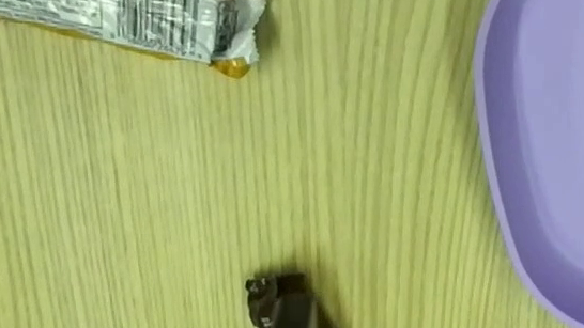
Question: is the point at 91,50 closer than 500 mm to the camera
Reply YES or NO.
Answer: YES

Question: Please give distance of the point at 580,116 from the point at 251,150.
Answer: Approximately 143 mm

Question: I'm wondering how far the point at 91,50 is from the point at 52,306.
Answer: Approximately 133 mm

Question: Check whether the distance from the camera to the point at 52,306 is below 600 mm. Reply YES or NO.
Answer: YES

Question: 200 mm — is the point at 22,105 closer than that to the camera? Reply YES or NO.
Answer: NO

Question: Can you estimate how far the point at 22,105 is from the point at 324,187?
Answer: Approximately 140 mm

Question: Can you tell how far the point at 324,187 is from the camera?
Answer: Approximately 352 mm

